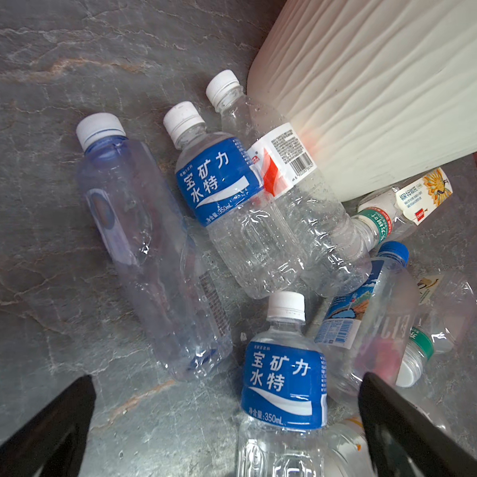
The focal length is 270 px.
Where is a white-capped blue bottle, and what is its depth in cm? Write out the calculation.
Position in the image: (164, 277)
Opposite edges: (91, 115), (207, 373)
Apparent span = √((207 - 91)² + (373 - 115)²) = 283 px
Physical span ≈ 18.1 cm
Distance = focal length · physical span / apparent span = 270 · 18.1 / 283 = 17.3 cm
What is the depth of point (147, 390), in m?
0.198
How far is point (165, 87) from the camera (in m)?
0.272
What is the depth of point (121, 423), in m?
0.185
